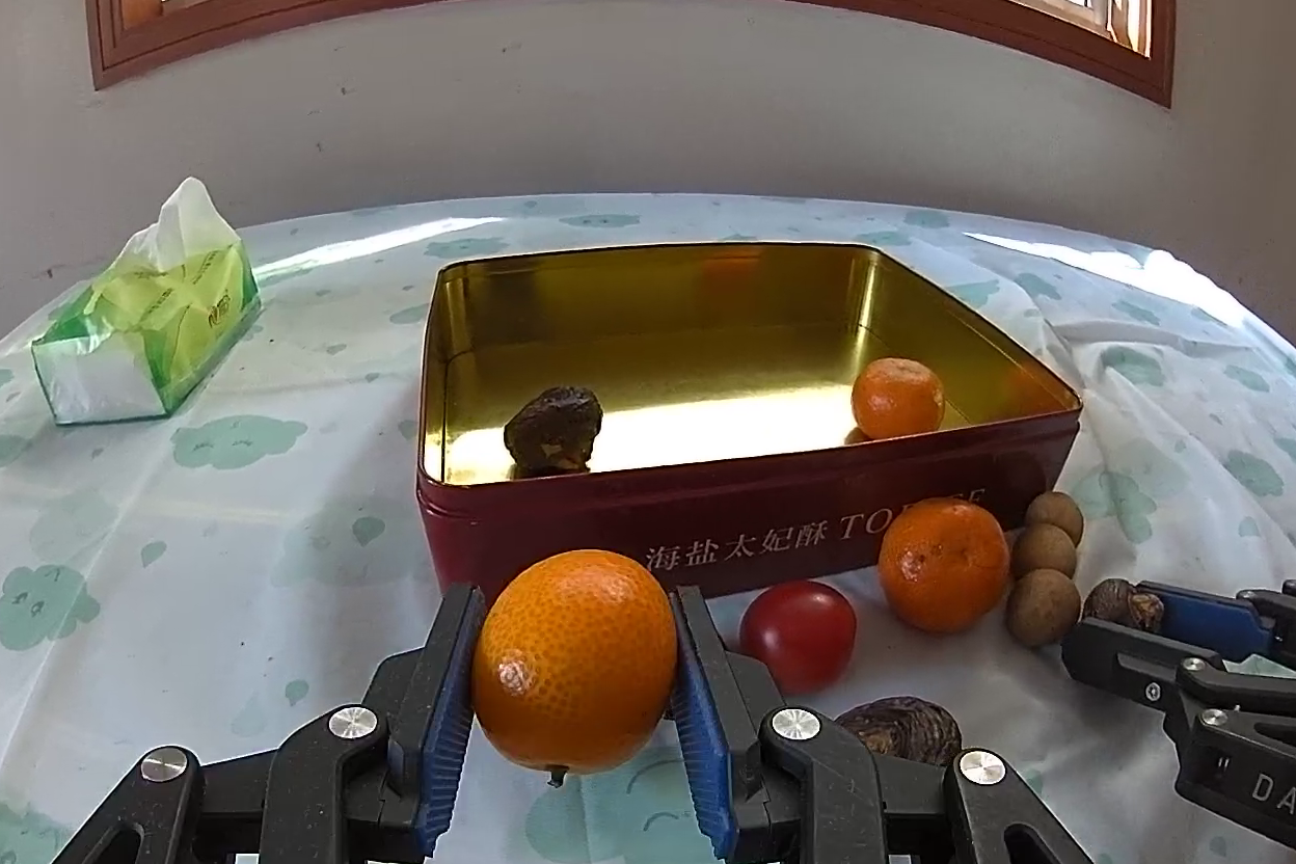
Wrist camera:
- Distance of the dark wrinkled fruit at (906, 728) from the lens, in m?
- 0.12 metres
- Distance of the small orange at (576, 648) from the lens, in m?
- 0.09 metres
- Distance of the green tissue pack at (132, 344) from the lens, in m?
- 0.26 metres
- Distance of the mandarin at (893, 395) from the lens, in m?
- 0.23 metres
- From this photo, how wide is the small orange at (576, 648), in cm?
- 3 centimetres
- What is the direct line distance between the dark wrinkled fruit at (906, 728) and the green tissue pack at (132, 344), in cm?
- 35 centimetres
